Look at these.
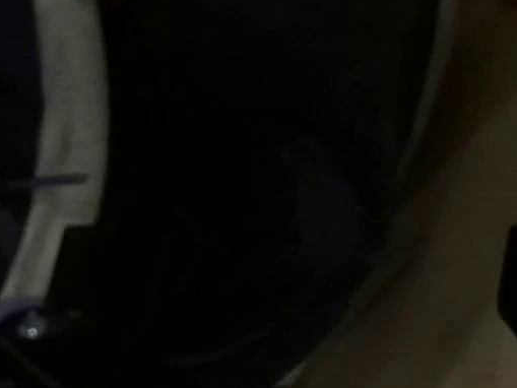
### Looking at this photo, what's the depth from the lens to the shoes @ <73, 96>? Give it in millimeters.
roughly 191 mm

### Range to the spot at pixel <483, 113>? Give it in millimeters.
roughly 222 mm

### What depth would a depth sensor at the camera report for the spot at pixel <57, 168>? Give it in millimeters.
roughly 191 mm

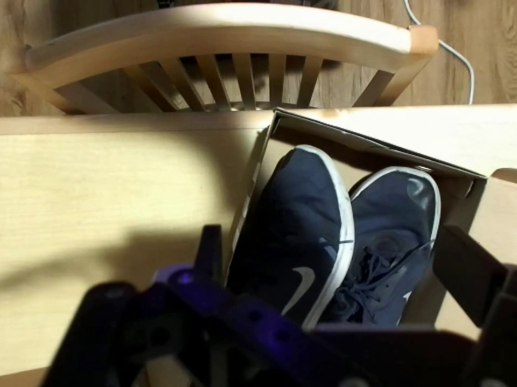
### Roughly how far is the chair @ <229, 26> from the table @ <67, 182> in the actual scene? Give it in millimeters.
roughly 298 mm

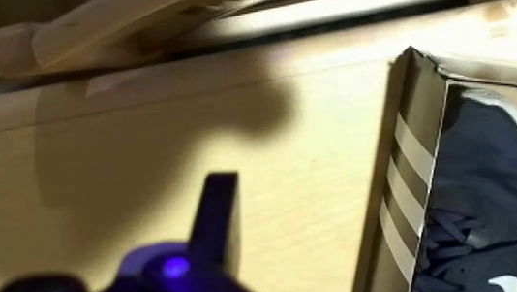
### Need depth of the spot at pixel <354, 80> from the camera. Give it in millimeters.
roughly 583 mm

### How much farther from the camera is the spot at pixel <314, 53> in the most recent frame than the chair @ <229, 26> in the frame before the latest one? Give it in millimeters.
167 mm

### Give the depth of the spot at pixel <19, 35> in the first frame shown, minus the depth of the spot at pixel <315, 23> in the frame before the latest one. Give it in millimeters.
-221 mm

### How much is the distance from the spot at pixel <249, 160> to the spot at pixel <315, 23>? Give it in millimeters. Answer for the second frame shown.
roughly 188 mm

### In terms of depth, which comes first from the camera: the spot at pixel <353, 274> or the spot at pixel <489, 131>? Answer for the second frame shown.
the spot at pixel <353, 274>

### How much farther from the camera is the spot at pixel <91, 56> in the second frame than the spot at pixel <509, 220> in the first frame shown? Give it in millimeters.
237 mm

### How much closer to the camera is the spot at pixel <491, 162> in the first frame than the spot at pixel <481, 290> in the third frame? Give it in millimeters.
318 mm

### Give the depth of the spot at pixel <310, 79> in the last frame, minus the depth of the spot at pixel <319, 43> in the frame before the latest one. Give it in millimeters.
154 mm

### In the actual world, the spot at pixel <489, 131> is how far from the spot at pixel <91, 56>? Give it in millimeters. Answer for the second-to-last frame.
roughly 488 mm

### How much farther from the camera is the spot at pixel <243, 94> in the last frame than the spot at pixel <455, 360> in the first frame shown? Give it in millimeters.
399 mm

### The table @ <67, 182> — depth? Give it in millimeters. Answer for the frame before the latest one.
roughly 526 mm

